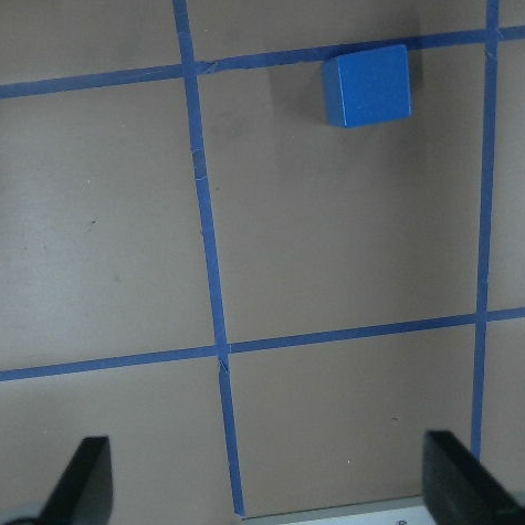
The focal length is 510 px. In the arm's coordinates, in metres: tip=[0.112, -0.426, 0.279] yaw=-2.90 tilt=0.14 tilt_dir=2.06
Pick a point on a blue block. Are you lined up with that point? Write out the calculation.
Blue block: at (367, 83)
Going straight down, the gripper lands at: (228, 252)
Gap right in the image ≈ 0.096 m
Gap up in the image ≈ 0.132 m
Image right, in the arm's axes = (cos(yaw), sin(yaw)) = (cos(-2.90), sin(-2.90)) = (-0.971, -0.239)
Image up, in the arm's axes = (-sin(yaw), cos(yaw)) = (0.239, -0.971)
Move = gap right · image right + gap up · image up = 0.096 · (-0.971, -0.239) + 0.132 · (0.239, -0.971) = (-0.062, -0.151) m
New position = tip + move = (0.112, -0.426) + (-0.062, -0.151) = (0.050, -0.577) m
Distance to move = √((-0.062)² + (-0.151)²) = 0.163 m
Lined up (within 0.02 m)? 0.163 ≥ 0.02, so no
